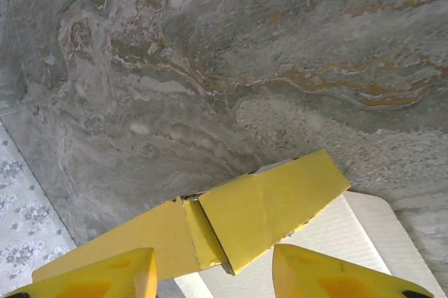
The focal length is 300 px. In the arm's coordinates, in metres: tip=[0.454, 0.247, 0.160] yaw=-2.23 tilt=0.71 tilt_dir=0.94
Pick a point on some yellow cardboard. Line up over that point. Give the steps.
Yellow cardboard: at (254, 210)
Where the gripper would land: (359, 124)
Error right in the picture: about -0.010 m
Error up in the picture: about -0.009 m
Picture right, in the arm's axes = (cos(yaw), sin(yaw)) = (cos(-2.23), sin(-2.23)) = (-0.612, -0.790)
Picture up, in the arm's axes = (-sin(yaw), cos(yaw)) = (0.790, -0.612)
Move = error right * picture right + error up * picture up = -0.010 * (-0.612, -0.790) + (-0.009) * (0.790, -0.612) = (-0.001, 0.013) m
Goal = tip + move = (0.454, 0.247) + (-0.001, 0.013) = (0.453, 0.260) m
Distance to move = sqrt((-0.001)^2 + 0.013^2) = 0.013 m
Lined up before moving (within 0.02 m)? 0.013 < 0.02, so yes
